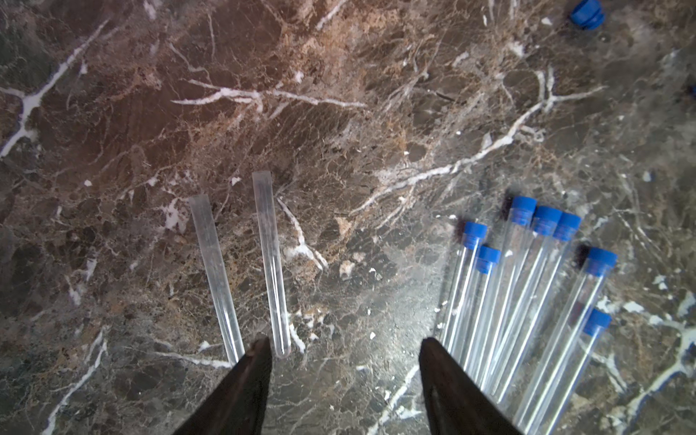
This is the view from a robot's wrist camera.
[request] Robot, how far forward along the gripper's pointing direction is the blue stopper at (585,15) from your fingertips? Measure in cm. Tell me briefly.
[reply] Estimated 17.5 cm.
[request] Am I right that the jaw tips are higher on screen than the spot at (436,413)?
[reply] Yes.
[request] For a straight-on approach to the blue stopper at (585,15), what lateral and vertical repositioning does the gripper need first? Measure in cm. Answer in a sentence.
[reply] Jog 19.3 cm right and 13.0 cm up.
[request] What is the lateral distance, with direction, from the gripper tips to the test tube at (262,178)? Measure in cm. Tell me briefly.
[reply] Best guess: 7.0 cm left.
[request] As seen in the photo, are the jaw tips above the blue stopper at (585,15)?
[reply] No.
